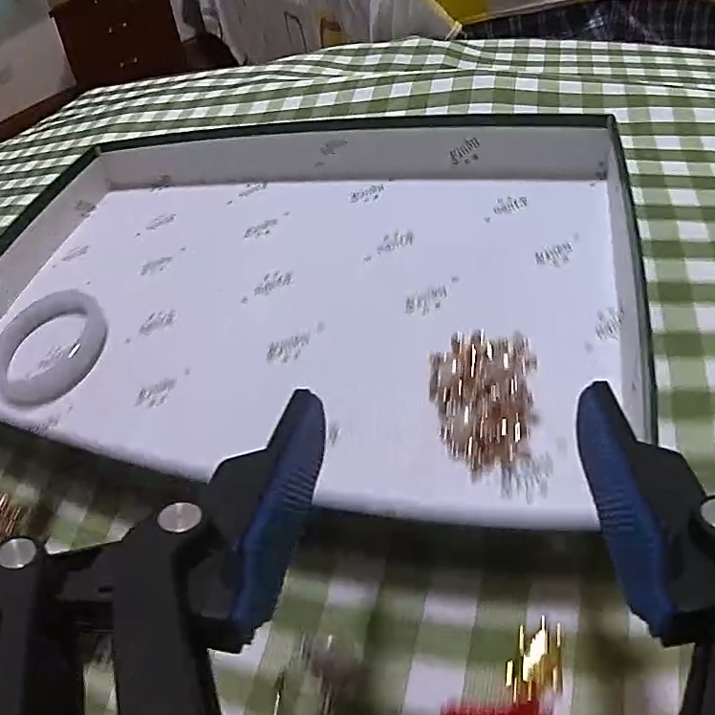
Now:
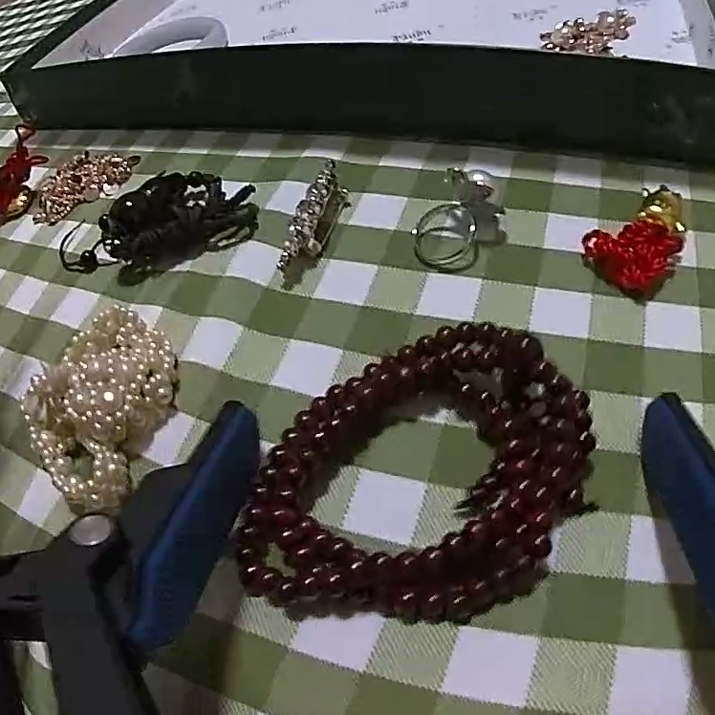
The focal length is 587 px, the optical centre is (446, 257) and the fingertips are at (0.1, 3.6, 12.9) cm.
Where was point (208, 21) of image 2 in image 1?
[88, 297]
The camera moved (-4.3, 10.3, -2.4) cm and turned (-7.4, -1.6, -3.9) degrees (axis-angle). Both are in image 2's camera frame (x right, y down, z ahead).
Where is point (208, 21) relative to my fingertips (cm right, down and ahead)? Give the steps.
In image 1: (88, 297)
Lens distortion: too large to triangulate
Estimated depth ≈ 27.8 cm
Right of the camera ≈ -12.7 cm
Down from the camera ≈ -12.7 cm
Offset = (right, down, depth) - fingertips = (-12.7, -12.7, 27.8) - (0.1, 3.6, 12.9) = (-12.8, -16.3, 14.9) cm
Between the fingers? no
